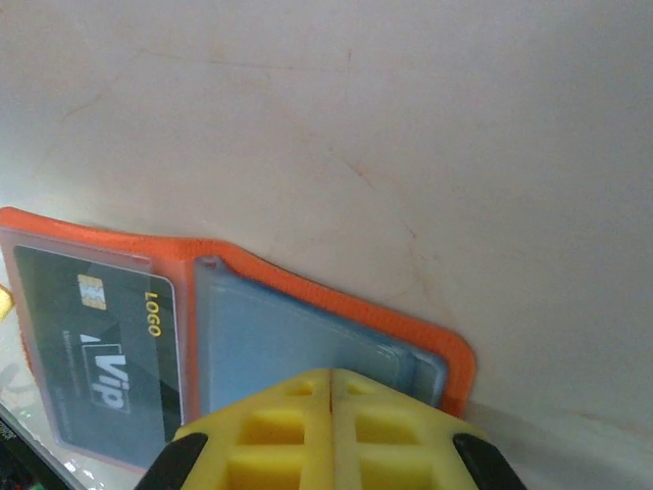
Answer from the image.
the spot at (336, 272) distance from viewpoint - 9.4 cm.
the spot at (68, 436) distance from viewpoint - 15.6 cm.
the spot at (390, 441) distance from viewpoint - 7.3 cm.
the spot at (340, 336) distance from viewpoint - 9.3 cm.
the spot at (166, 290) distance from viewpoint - 11.4 cm.
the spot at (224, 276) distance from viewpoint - 10.7 cm.
